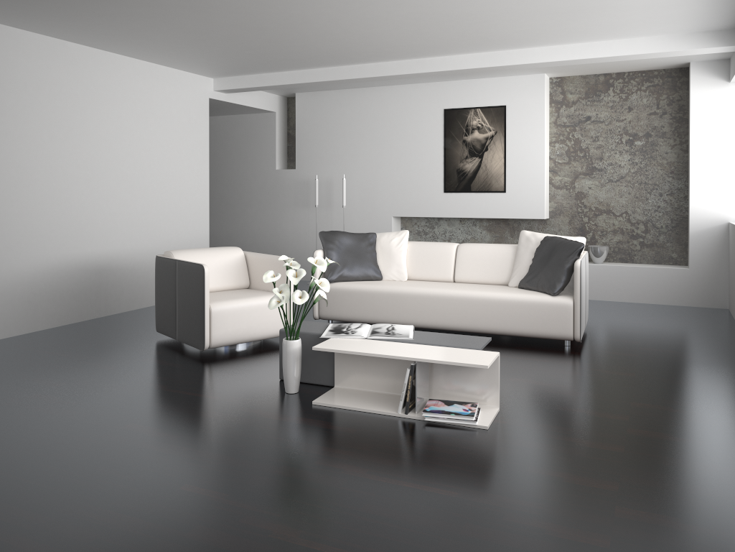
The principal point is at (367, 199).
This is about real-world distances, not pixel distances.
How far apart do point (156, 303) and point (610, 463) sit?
3590 millimetres

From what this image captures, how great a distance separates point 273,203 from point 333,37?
3609 millimetres

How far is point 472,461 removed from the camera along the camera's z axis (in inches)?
108

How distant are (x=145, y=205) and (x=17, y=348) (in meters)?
2.02

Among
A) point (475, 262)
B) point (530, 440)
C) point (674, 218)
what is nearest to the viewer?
point (530, 440)

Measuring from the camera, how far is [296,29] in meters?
5.17

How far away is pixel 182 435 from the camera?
303 cm

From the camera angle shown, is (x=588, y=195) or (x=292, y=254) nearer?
(x=588, y=195)

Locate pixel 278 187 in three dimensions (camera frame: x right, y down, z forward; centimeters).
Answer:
(-121, -16, 859)

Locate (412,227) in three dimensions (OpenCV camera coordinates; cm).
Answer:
(57, 35, 807)

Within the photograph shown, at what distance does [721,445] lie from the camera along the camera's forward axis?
9.54ft

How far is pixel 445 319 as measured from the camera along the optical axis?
5061mm

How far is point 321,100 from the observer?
8290 millimetres

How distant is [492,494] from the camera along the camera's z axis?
243 centimetres

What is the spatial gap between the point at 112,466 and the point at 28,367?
1.92 m

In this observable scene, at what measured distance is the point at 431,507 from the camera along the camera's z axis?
2.33m

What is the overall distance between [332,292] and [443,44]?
2423 millimetres

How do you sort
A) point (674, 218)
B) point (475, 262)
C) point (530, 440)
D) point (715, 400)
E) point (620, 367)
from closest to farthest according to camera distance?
point (530, 440) < point (715, 400) < point (620, 367) < point (475, 262) < point (674, 218)

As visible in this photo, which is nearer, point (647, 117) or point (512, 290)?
point (512, 290)

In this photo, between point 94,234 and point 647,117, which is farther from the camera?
point 647,117

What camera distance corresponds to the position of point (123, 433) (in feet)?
9.99

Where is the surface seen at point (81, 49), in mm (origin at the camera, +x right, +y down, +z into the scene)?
(-2583, -1354, 5708)

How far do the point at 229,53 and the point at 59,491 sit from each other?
4.42 meters
